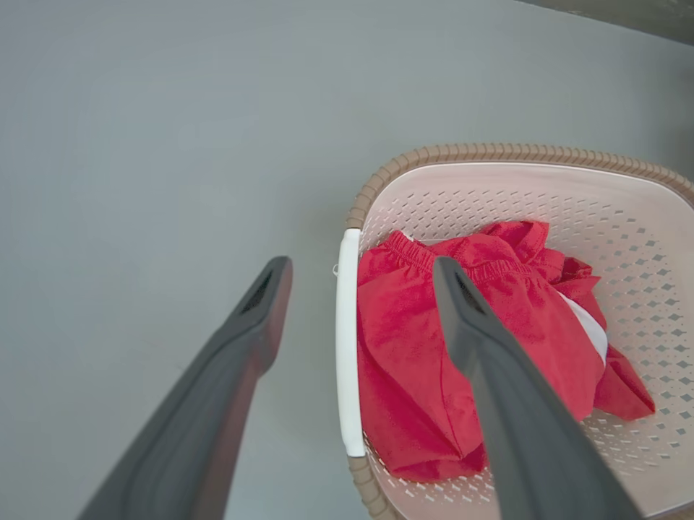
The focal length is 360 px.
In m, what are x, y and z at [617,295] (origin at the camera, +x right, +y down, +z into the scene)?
(0.215, 0.029, 0.272)

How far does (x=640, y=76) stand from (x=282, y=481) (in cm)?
56.8

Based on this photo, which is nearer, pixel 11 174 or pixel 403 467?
pixel 403 467

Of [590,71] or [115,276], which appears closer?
[115,276]

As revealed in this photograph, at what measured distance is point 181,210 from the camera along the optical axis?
28.9 cm

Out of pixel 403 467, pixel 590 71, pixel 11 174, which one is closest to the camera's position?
pixel 403 467

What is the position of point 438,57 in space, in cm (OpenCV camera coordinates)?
(9.1, -20.3, 34.0)

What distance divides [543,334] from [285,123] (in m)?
0.262

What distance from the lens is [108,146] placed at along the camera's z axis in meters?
0.287

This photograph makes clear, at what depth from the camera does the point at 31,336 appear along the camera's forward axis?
25.7 cm

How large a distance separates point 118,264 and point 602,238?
378mm

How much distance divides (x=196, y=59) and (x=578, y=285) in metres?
0.374

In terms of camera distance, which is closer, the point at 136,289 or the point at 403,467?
the point at 403,467

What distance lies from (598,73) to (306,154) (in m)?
0.352

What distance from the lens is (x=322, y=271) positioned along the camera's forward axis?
29.5cm

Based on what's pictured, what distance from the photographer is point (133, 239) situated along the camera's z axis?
28.0cm

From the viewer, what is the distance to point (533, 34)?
0.370m

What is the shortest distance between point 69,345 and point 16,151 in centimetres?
16.7

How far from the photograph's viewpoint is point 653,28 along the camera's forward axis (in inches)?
15.26

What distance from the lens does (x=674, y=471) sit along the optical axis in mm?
212

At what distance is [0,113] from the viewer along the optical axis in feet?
0.905

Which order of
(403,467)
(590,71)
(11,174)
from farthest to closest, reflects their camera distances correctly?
1. (590,71)
2. (11,174)
3. (403,467)

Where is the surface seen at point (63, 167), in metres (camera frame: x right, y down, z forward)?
(-0.232, -0.076, 0.279)
